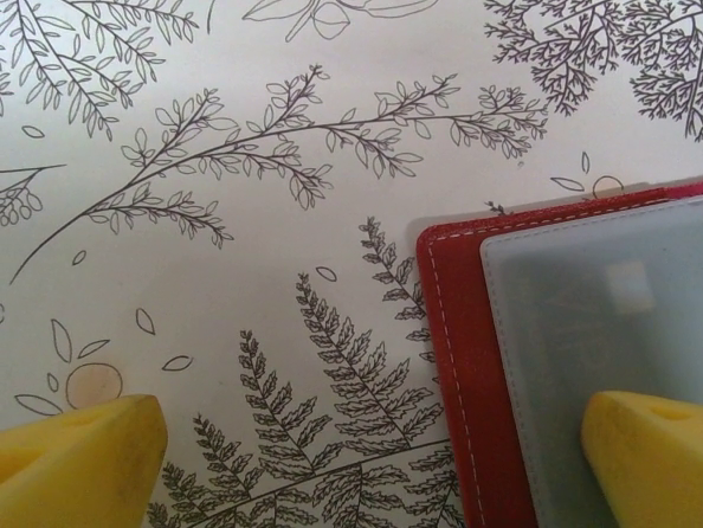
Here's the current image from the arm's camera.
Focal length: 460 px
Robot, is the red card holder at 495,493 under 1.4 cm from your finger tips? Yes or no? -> no
